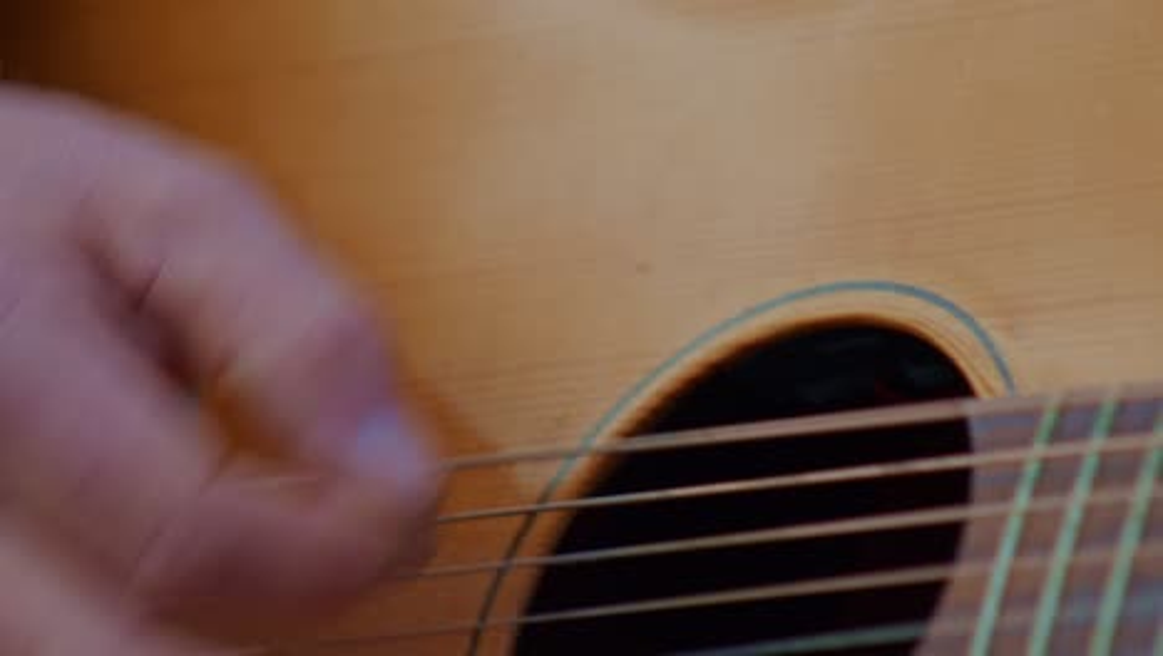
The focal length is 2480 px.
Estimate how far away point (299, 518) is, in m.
0.445
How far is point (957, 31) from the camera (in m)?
0.540
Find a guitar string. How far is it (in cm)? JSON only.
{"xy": [746, 433], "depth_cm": 51.1}
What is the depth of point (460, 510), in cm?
56.2
